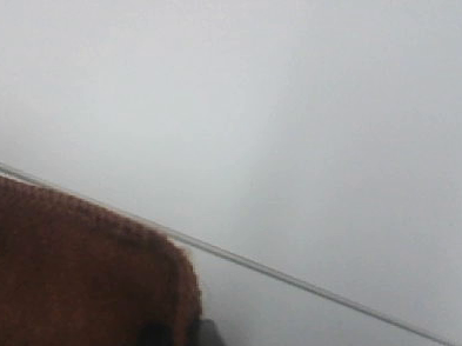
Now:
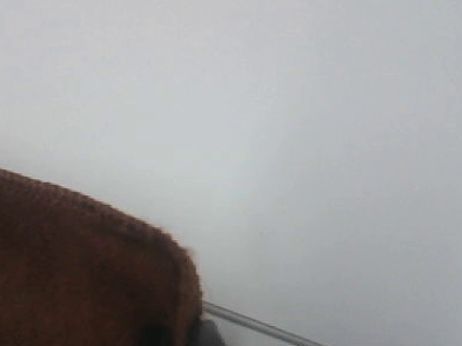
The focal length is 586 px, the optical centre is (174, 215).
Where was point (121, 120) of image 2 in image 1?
[134, 84]
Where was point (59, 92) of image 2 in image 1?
[80, 57]
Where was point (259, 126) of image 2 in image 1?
[254, 90]
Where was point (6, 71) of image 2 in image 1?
[34, 37]
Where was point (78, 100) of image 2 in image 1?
[97, 65]
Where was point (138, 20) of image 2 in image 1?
out of view
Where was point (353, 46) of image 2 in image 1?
[342, 14]
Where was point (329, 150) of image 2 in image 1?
[313, 112]
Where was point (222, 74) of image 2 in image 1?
[224, 41]
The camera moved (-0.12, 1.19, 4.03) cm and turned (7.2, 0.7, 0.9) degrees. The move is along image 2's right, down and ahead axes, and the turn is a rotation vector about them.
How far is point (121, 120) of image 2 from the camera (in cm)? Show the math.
Match in image 1: (134, 84)
Lens distortion: small
Without the rotation = (134, 84) rotated by (-7.2, -0.7, -0.9) degrees = (126, 160)
Shift in y = 160 − 120 = 40 px
Pixels from centre = 160 − 215 = -55 px
Depth = (focal length × move down − pixels from centre × move ahead) / shift = (586 × 1.19 − (-55) × 4.03) / 40 = (697.34 − (-221.65)) / 40 = 918.99 / 40 = 23.0 cm
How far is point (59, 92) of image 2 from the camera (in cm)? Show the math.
Match in image 1: (80, 57)
Lens distortion: small
Without the rotation = (80, 57) rotated by (-7.2, -0.7, -0.9) degrees = (73, 135)
Shift in y = 135 − 92 = 43 px
Pixels from centre = 135 − 215 = -80 px
Depth = (focal length × move down − pixels from centre × move ahead) / shift = (586 × 1.19 − (-80) × 4.03) / 43 = (697.34 − (-322.4)) / 43 = 1019.74 / 43 = 23.7 cm
